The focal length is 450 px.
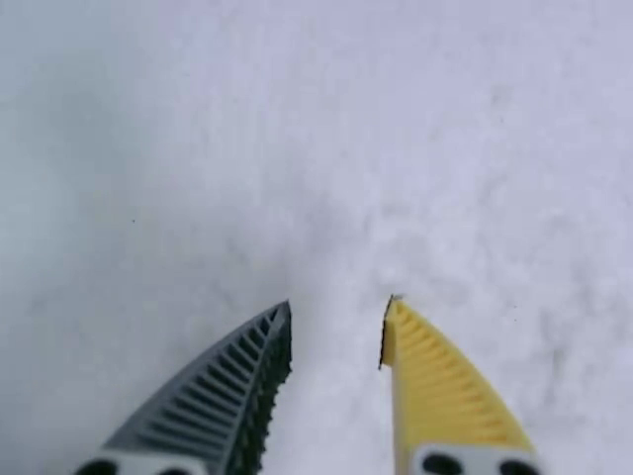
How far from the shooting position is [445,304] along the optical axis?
16.2 cm

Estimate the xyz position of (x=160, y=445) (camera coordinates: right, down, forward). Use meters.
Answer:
(-0.026, 0.039, 0.081)

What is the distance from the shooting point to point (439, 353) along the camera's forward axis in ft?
0.357

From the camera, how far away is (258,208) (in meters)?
0.168

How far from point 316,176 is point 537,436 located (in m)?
0.119

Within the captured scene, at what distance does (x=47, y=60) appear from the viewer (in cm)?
18.2

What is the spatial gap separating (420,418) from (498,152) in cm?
11.0

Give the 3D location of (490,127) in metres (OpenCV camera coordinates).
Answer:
(0.068, -0.039, 0.167)

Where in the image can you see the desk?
(296, 119)

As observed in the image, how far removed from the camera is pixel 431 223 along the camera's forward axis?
16.5 centimetres

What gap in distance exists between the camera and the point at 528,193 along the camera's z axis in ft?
0.539

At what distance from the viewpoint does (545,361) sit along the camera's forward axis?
157mm

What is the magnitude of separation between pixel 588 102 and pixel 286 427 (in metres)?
0.161

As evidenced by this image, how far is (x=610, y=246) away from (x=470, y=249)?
0.161 feet

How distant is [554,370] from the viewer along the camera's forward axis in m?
0.157
